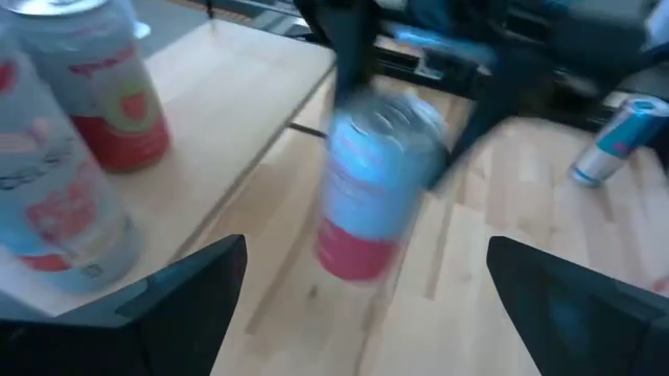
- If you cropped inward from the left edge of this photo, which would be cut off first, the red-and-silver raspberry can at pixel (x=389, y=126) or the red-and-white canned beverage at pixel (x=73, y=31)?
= the red-and-white canned beverage
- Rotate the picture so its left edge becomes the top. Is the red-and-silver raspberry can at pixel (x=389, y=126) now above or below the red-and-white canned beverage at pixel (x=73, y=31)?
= below
